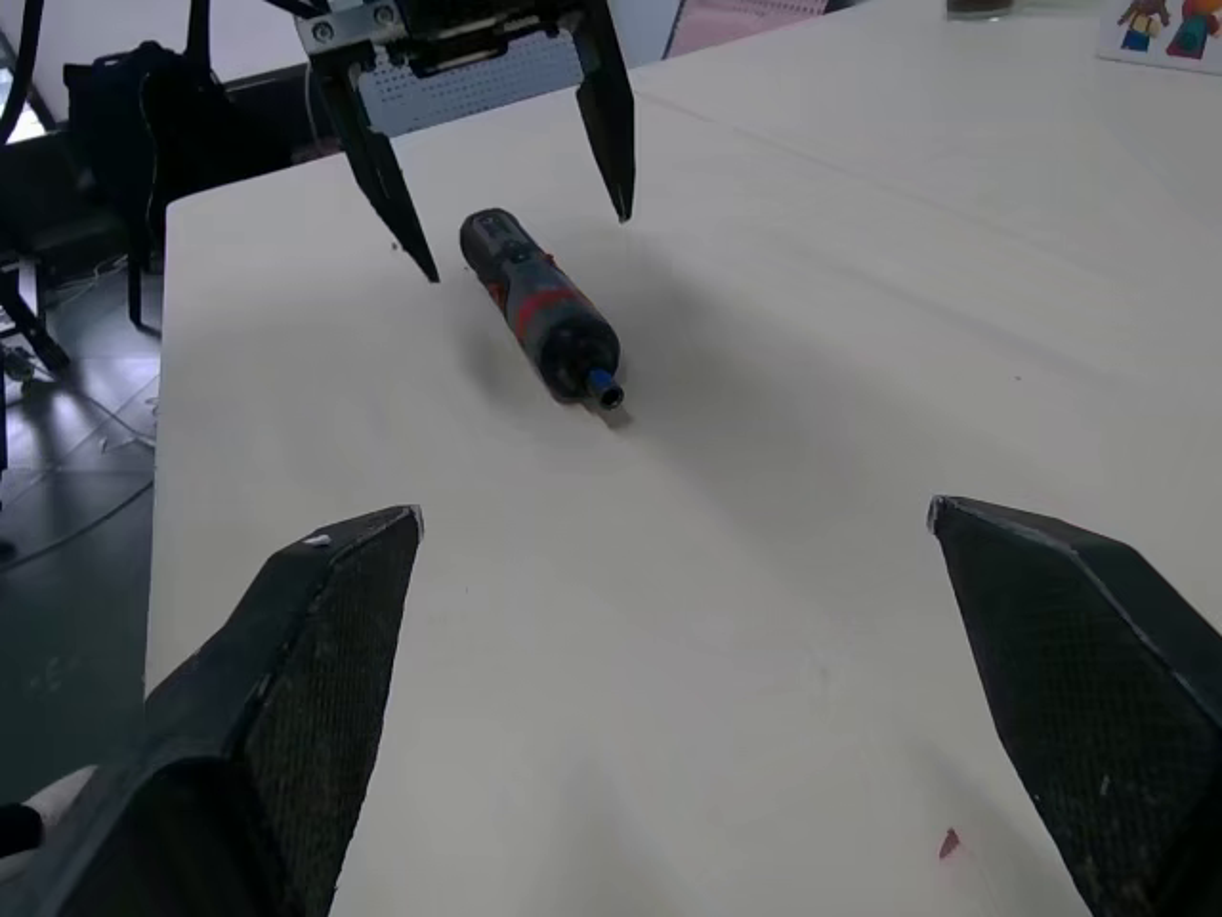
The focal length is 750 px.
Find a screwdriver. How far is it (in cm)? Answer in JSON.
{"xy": [545, 318], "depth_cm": 29.4}
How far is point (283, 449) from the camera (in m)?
0.30
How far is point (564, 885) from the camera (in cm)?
15.2
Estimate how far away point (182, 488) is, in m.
0.29
